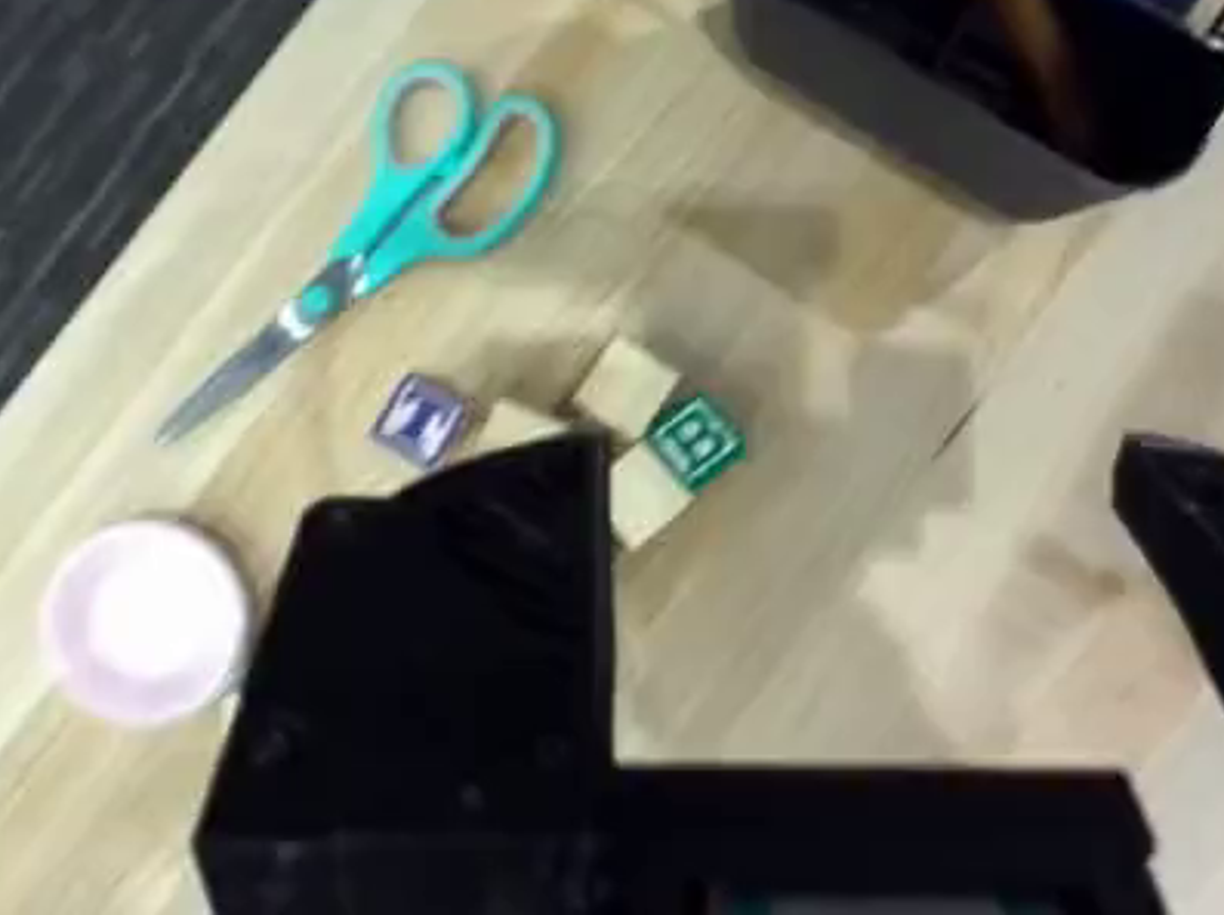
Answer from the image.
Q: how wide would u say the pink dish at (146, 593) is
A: 8.3 centimetres wide.
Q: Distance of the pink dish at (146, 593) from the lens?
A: I'd estimate 45.7 centimetres.
